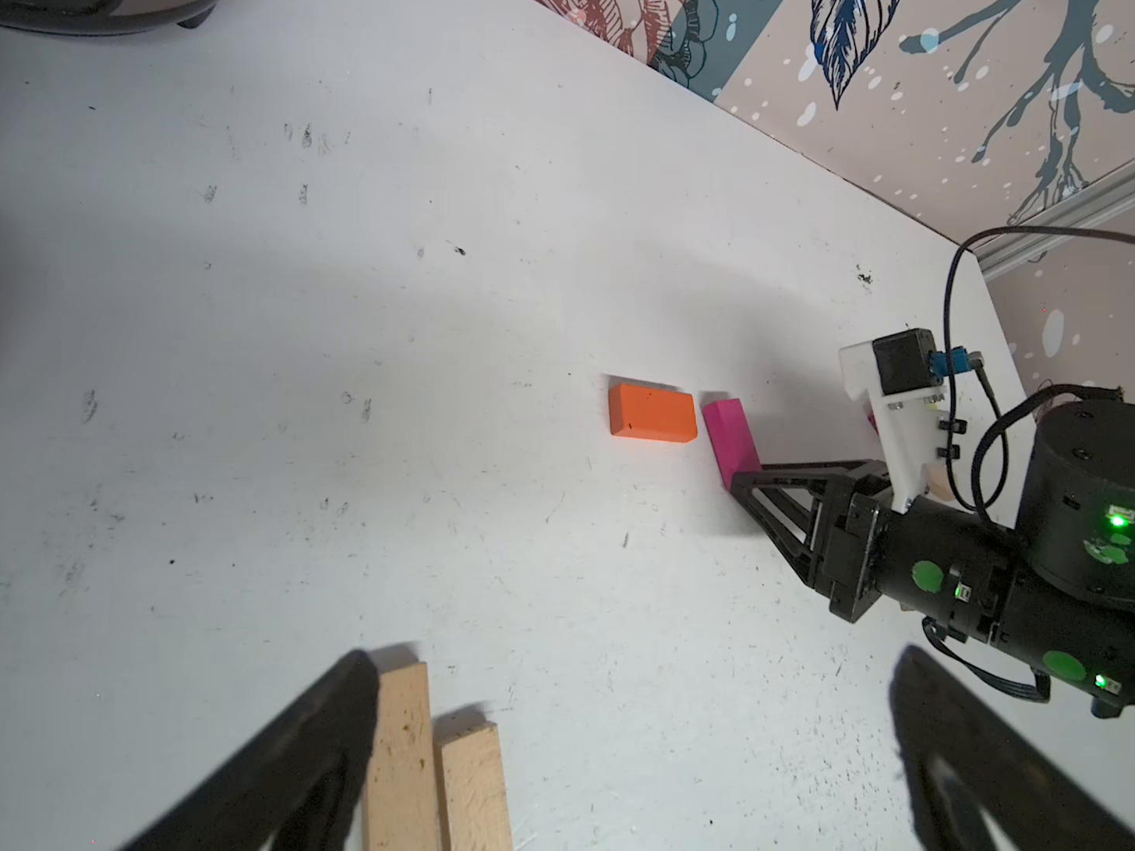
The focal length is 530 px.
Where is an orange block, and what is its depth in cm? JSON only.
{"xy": [647, 414], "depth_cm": 33.6}
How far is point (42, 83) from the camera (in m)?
0.235
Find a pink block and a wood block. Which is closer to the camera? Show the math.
Pink block: at (725, 417), depth ~ 38.0 cm
Wood block: at (471, 755), depth ~ 22.3 cm
Comparison: 22.3 < 38.0
Closer: wood block
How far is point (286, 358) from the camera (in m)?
0.249
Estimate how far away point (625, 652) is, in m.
0.288
